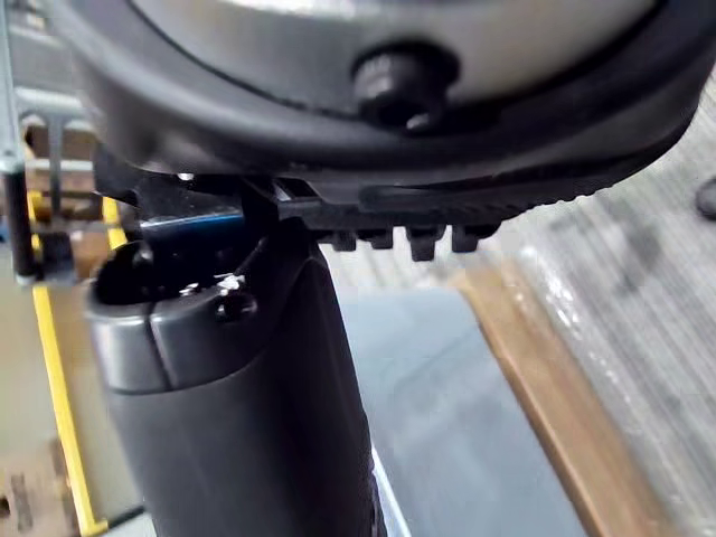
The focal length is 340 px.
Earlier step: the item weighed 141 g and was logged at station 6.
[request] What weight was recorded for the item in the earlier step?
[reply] 141 g
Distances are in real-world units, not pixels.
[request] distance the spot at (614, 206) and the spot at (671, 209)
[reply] Just about 73 mm.
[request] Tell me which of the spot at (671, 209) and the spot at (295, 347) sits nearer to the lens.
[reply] Pretty sure it's the spot at (295, 347).
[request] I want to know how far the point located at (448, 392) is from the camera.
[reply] I'd estimate 394 mm.
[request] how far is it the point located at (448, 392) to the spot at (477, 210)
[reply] Straight line: 360 mm.
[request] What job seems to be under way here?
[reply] Unclear; no object is visibly being handled
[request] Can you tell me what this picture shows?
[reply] A close-up of dark gripper or robot parts with a screw and small black teeth, above a blurry background with a flat grey surface, a brown strip, yellow bars and a streaky grey floor.
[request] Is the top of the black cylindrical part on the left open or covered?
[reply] Open at the top
